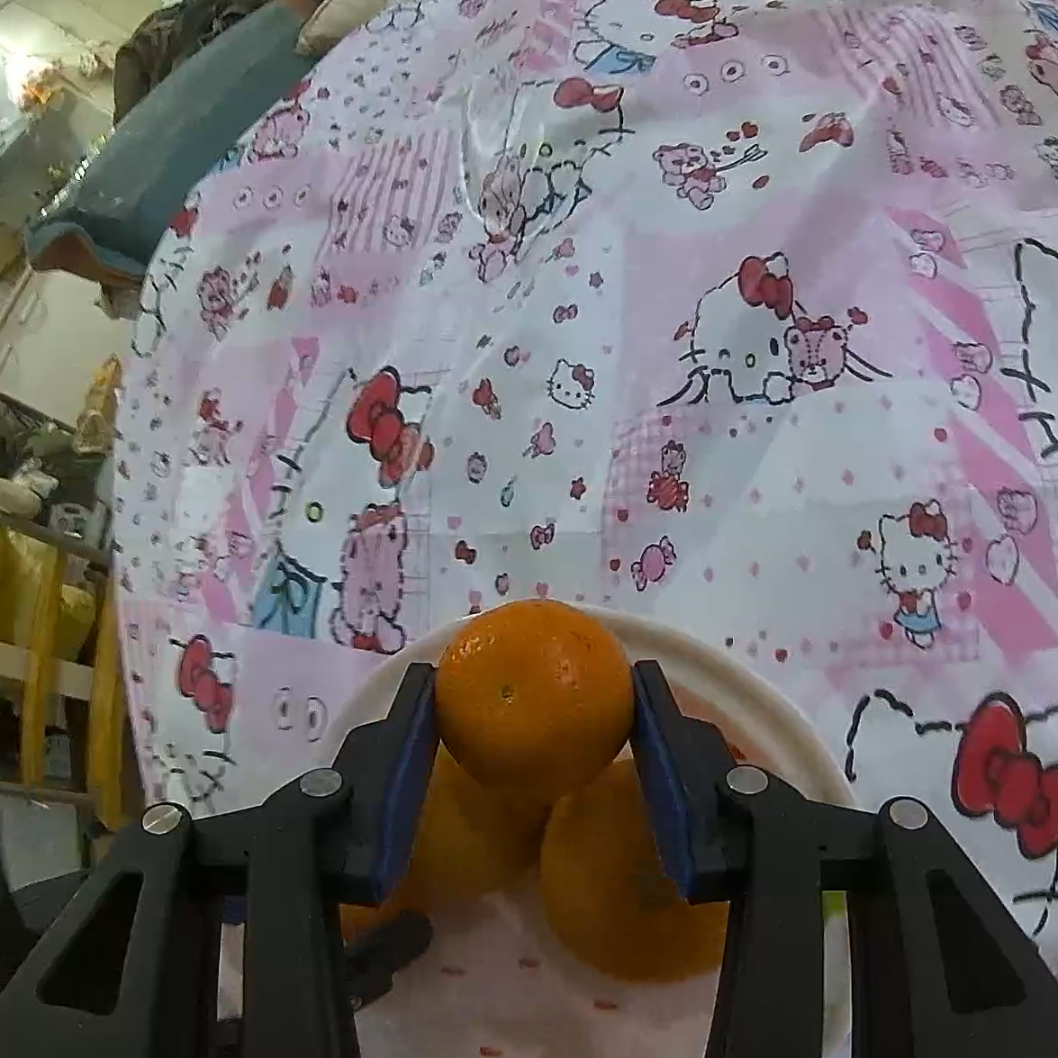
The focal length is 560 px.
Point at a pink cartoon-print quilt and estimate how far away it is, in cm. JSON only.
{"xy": [808, 305], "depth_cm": 16.0}
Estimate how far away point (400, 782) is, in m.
0.078
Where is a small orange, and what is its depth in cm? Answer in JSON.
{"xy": [533, 683], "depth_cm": 10.2}
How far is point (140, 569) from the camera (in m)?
0.331
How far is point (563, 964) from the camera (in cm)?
14.4
